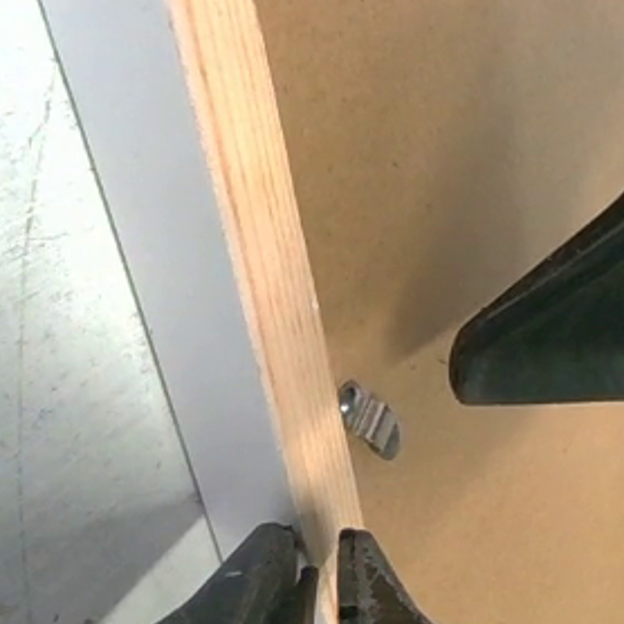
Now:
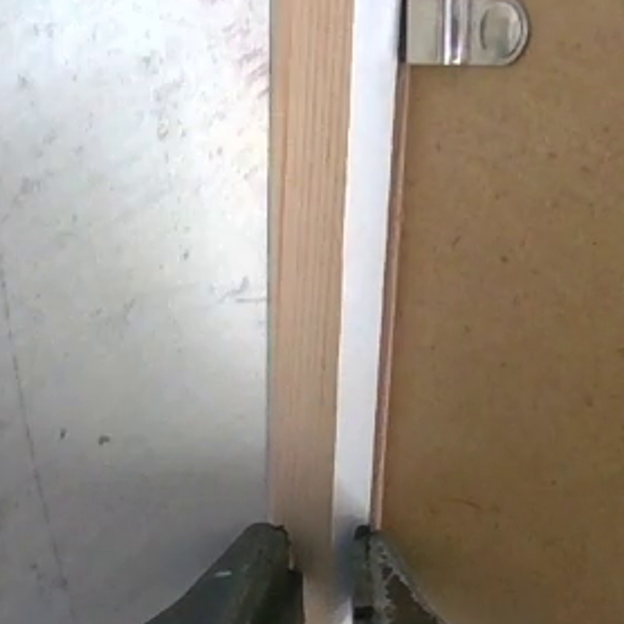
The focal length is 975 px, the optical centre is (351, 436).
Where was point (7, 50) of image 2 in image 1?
[37, 312]
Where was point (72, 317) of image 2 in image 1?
[70, 518]
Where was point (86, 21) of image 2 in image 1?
[94, 288]
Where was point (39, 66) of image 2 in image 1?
[59, 322]
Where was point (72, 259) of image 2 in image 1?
[73, 470]
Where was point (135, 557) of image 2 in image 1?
out of view
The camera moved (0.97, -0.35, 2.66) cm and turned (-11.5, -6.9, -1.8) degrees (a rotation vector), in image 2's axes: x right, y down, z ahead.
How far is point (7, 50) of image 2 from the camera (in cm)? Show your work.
In image 1: (37, 312)
Lens distortion: small
With the camera's turn undone = (37, 312) rotated by (11.5, 6.9, 1.8) degrees = (158, 104)
Parallax in x = 158 − 7 = 151 px
Pixels from centre = 158 − 351 = -193 px
Depth = (focal length × move right − pixels from centre × move ahead) / parallax = (975 × 0.97 − (-193) × 2.66) / 151 = (945.75 − (-513.38)) / 151 = 1459.13 / 151 = 9.7 cm
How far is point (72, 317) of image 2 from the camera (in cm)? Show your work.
In image 1: (70, 518)
Lens distortion: small
With the camera's turn undone = (70, 518) rotated by (11.5, 6.9, 1.8) degrees = (194, 315)
Parallax in x = 194 − 72 = 122 px
Pixels from centre = 194 − 351 = -157 px
Depth = (focal length × move right − pixels from centre × move ahead) / parallax = (975 × 0.97 − (-157) × 2.66) / 122 = (945.75 − (-417.62)) / 122 = 1363.37 / 122 = 11.2 cm
